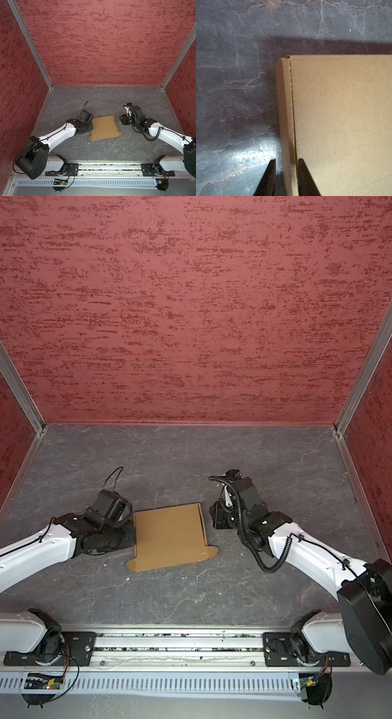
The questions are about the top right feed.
Sideways distance, fingertips to the box near (359, 123)? In mm, please.
Answer: Best guess: 79 millimetres right.
How far is the box near (359, 123) beyond where the jaws currently end, along the gripper axis? In mm, please.
Answer: Close to 37 millimetres.
In the camera's picture, would you move the gripper up or down to point at the box near (359, 123)?
Answer: It's up.
